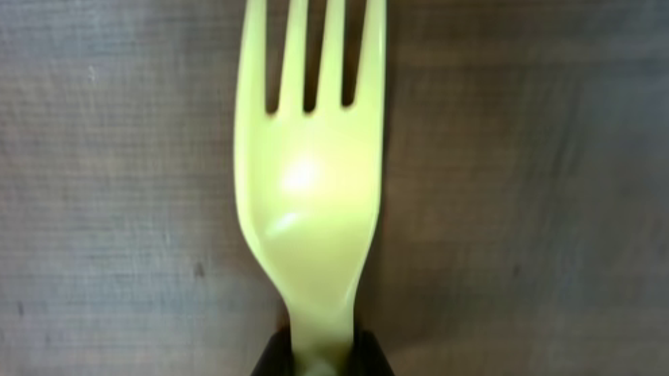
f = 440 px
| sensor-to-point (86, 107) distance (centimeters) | 7.1 |
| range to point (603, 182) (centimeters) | 8.1 |
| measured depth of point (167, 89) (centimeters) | 7.0 |
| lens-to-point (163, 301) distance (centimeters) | 8.8 |
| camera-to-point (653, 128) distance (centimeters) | 7.7 |
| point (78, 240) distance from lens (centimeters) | 8.1 |
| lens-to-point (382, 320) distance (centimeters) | 9.2 |
